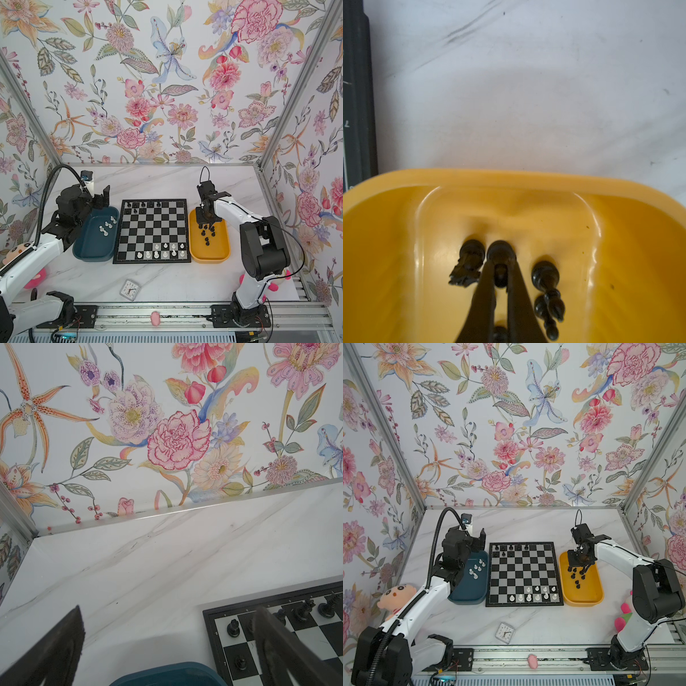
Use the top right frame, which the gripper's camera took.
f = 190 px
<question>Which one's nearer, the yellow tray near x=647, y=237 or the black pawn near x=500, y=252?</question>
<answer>The yellow tray is nearer.</answer>
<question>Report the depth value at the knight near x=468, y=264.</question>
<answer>11.7 cm from the camera.</answer>
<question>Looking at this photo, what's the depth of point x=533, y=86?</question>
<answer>Its depth is about 12.5 cm.</answer>
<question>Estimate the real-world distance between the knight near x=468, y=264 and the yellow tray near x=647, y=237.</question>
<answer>About 9.8 cm apart.</answer>
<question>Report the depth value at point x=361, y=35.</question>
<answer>Around 9.1 cm.</answer>
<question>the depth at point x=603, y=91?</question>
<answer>About 12.9 cm from the camera.</answer>
